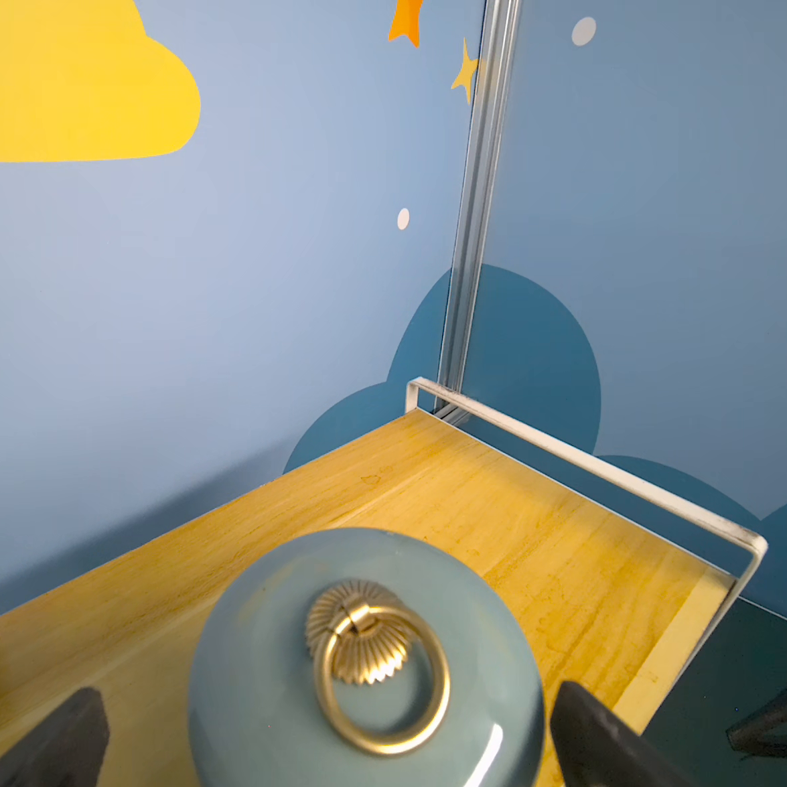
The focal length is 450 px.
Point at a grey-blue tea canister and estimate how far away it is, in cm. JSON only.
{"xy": [364, 688], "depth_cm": 8.8}
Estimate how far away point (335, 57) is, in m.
0.441
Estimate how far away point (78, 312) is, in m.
0.345
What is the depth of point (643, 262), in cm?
58.1
